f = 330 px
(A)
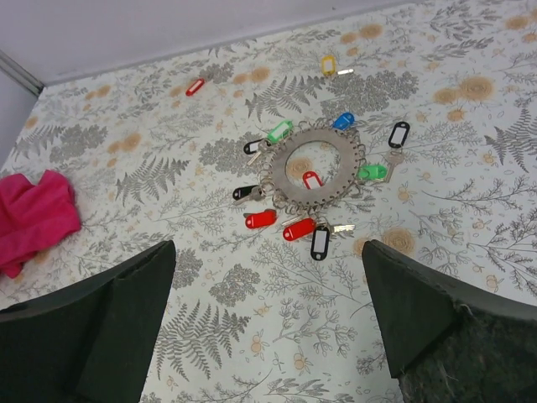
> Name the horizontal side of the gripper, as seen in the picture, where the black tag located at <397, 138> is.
Right.
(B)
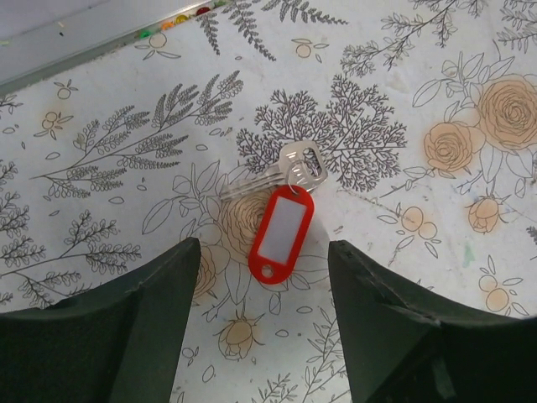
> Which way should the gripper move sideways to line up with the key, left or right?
Right.
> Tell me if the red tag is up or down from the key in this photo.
Down.
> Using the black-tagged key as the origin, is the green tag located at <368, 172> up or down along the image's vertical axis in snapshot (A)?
Up.
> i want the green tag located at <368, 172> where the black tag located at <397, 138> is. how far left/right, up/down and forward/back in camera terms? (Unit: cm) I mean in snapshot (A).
4.8 cm right, then 5.2 cm up, then 1.3 cm forward.
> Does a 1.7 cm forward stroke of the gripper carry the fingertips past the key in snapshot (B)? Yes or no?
No.
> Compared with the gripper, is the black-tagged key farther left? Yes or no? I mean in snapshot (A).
No.
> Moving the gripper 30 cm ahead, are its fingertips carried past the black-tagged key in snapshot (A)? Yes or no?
Yes.
